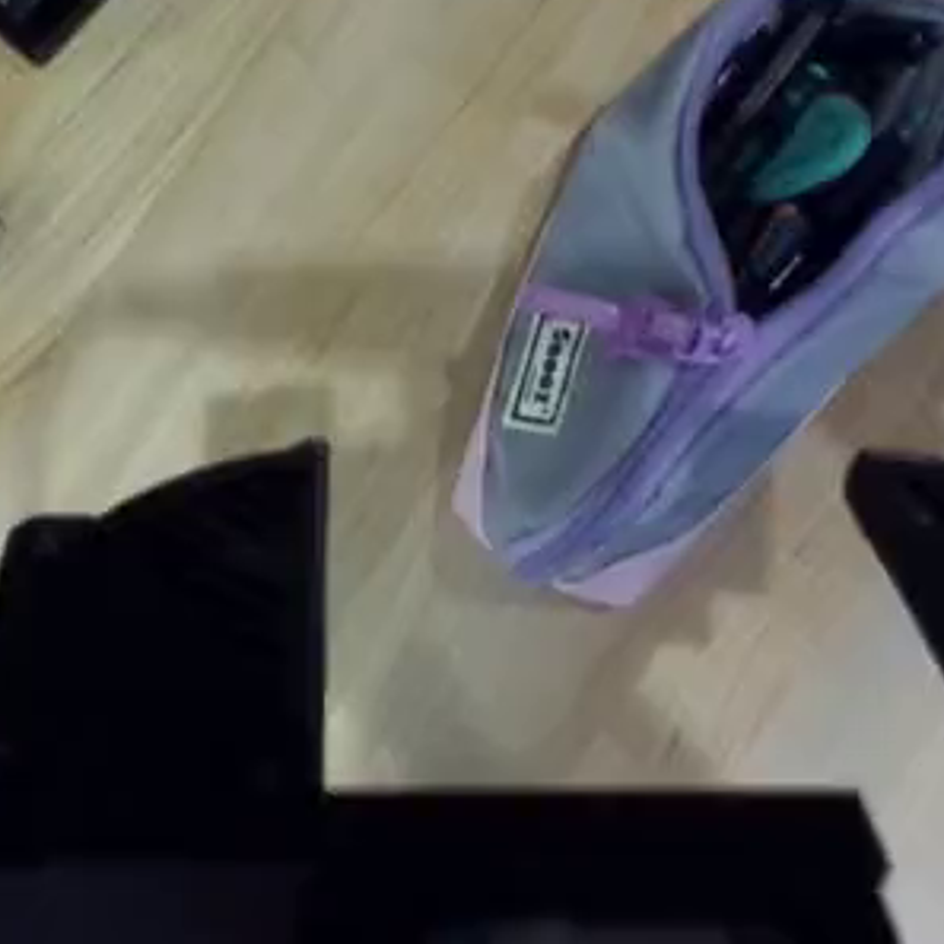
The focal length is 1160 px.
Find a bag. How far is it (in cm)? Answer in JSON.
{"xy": [659, 389], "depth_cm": 31.4}
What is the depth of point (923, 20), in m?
0.362
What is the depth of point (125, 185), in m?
0.412
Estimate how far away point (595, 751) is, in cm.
39.0
